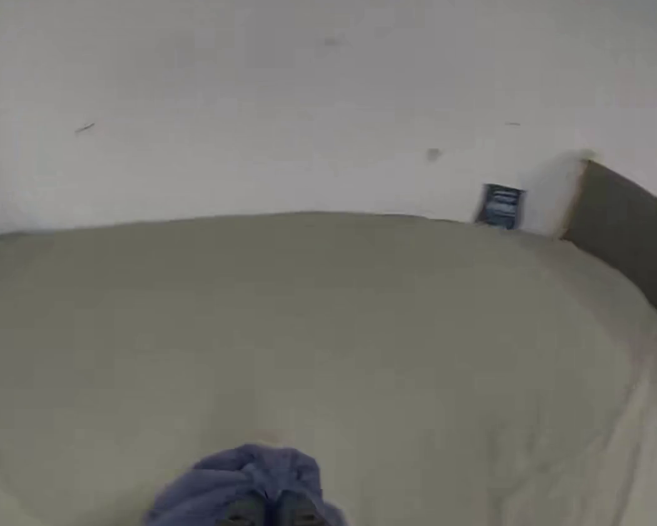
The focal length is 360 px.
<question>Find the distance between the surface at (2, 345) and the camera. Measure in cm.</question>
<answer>37.7 centimetres</answer>
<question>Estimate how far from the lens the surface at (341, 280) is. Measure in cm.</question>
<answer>64.4 centimetres</answer>
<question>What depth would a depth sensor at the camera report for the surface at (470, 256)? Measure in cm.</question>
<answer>84.3 centimetres</answer>
